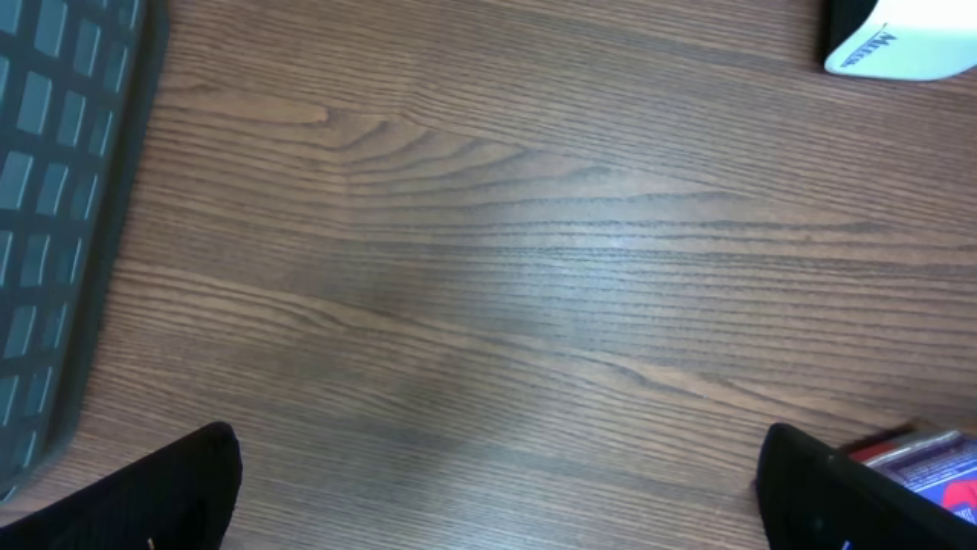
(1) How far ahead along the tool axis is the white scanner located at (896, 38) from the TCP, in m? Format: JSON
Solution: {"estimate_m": 0.243}
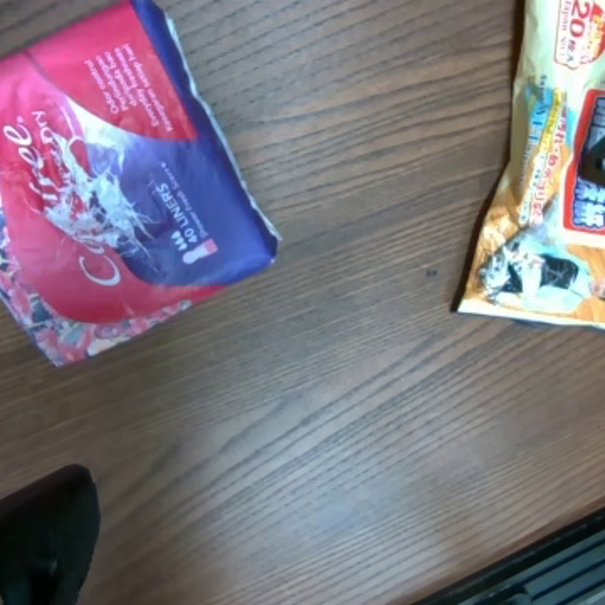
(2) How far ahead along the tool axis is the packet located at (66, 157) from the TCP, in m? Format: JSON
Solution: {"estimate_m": 0.163}
